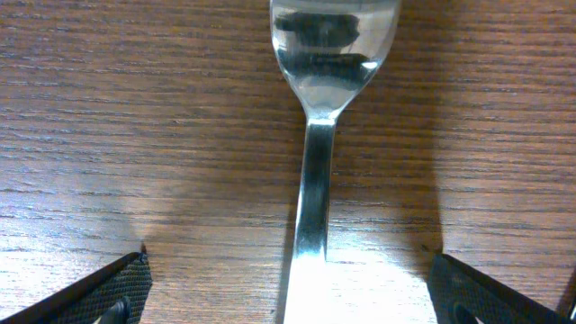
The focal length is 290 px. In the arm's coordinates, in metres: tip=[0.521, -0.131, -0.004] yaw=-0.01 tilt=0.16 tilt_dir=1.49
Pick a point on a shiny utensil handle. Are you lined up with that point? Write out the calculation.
Shiny utensil handle: at (304, 298)
Going straight down, the gripper lands at: (284, 264)
Gap right in the picture ≈ 0.007 m
Gap up in the picture ≈ -0.014 m
Picture right, in the arm's axes = (cos(yaw), sin(yaw)) = (cos(-0.01), sin(-0.01)) = (1.000, -0.010)
Picture up, in the arm's axes = (-sin(yaw), cos(yaw)) = (0.010, 1.000)
Move = gap right · picture right + gap up · picture up = 0.007 · (1.000, -0.010) + (-0.014) · (0.010, 1.000) = (0.007, -0.014) m
Target = tip + move = (0.521, -0.131) + (0.007, -0.014) = (0.528, -0.145) m
Length of the move = √(0.007² + (-0.014)²) = 0.016 m
Lined up (within 0.02 m)? 0.016 < 0.02, so yes
